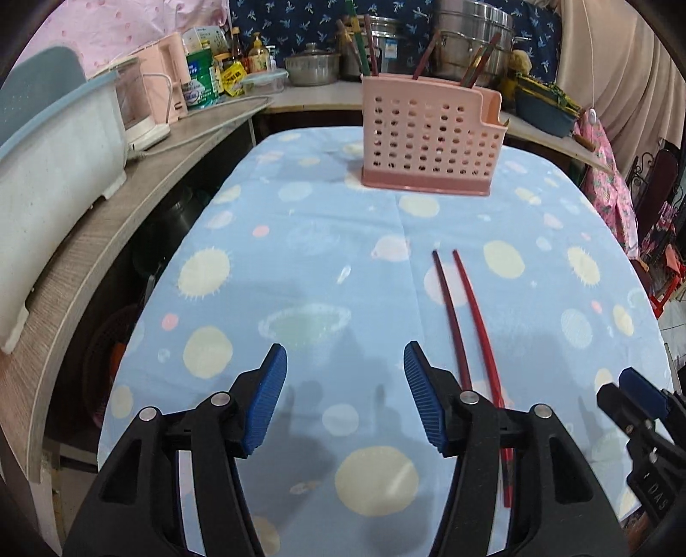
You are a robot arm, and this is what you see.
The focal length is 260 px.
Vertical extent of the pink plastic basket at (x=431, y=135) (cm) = 14.0
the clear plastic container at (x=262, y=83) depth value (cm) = 58.8
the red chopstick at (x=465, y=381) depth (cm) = 17.0
